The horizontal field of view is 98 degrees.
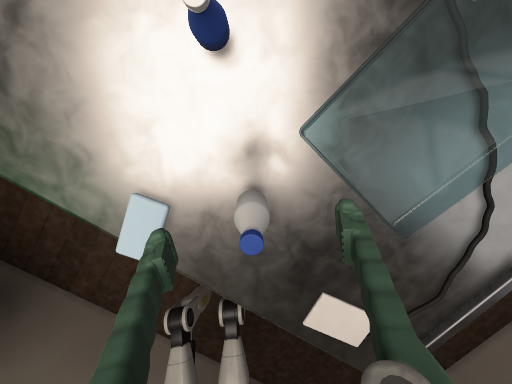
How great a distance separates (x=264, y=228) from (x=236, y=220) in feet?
0.143

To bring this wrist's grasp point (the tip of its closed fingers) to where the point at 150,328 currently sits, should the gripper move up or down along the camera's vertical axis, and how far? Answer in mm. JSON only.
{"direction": "down", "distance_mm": 33}

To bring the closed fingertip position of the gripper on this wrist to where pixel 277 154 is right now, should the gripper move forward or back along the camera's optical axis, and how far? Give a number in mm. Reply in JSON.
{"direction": "forward", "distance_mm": 202}

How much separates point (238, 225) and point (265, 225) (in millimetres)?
39

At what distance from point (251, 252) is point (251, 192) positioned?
127mm

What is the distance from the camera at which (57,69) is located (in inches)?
13.08

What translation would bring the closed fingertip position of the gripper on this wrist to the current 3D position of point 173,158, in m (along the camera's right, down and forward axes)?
(-0.138, -0.088, 0.202)

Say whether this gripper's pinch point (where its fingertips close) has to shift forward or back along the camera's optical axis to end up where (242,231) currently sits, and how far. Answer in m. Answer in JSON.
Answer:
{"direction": "forward", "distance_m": 0.122}

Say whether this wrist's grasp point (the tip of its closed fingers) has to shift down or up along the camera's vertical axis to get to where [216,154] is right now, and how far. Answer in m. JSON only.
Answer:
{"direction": "up", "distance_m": 0.095}

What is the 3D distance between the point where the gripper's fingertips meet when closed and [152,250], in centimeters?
7.3

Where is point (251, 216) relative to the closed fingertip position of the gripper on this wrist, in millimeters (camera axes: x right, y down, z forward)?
(-5, 3, 133)

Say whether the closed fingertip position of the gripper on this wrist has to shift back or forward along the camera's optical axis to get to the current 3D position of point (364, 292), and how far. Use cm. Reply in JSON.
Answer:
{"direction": "back", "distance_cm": 7.7}

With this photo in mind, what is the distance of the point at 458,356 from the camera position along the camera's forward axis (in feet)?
5.457

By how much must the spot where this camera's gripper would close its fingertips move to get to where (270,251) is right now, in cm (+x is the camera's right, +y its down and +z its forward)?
(3.0, 8.6, 26.1)

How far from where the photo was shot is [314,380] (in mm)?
1724

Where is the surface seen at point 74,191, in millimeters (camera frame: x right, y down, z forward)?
(-321, -1, 392)

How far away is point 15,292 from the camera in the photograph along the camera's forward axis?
1.269 meters

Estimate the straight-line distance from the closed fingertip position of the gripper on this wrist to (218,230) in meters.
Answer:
0.258

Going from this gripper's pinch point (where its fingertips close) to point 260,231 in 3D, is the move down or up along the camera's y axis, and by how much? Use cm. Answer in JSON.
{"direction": "down", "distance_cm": 2.1}

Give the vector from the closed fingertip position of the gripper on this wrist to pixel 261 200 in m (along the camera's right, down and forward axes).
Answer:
(0.010, -0.018, 0.178)
